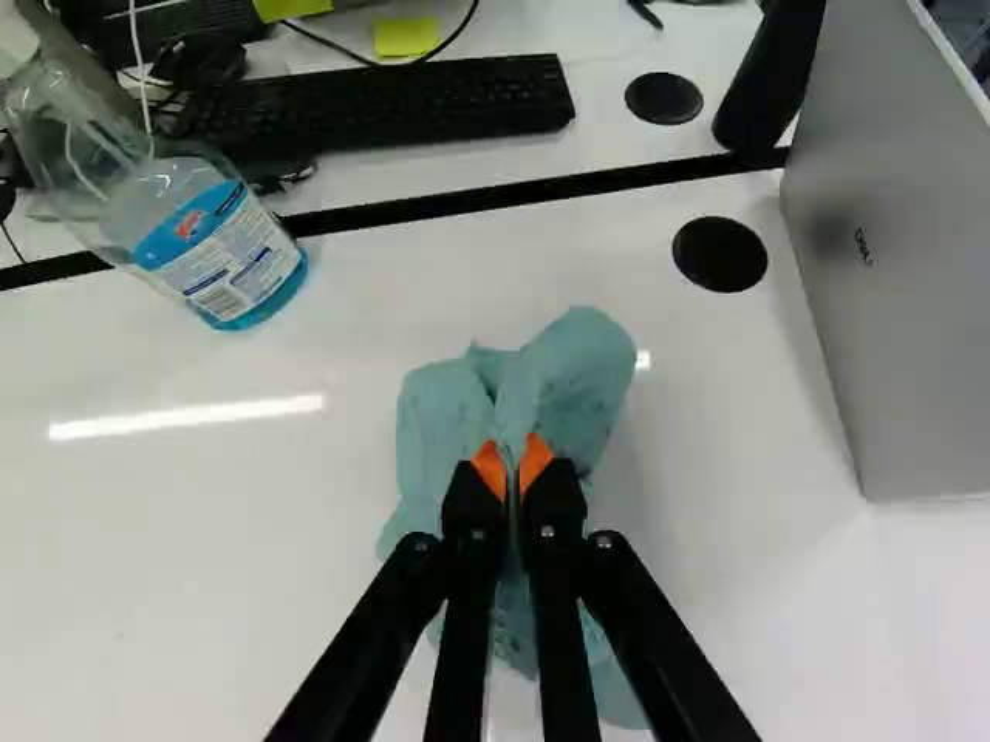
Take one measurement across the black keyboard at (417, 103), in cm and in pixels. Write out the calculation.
True size ≈ 43.2 cm
Edge pixels: (175, 128), (569, 88)
Size in the image = √((569 - 175)² + (128 - 88)²) = 396 px
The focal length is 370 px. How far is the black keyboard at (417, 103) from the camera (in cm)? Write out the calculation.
Depth = focal length · true size / size in the image = 370 · 43.2 / 396 = 40.4 cm
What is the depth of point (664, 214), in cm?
37.9
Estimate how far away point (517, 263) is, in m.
0.37
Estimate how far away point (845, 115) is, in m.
0.24
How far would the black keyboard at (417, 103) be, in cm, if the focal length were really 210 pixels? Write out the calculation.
Depth = focal length · true size / size in the image = 210 · 43.2 / 396 = 22.9 cm
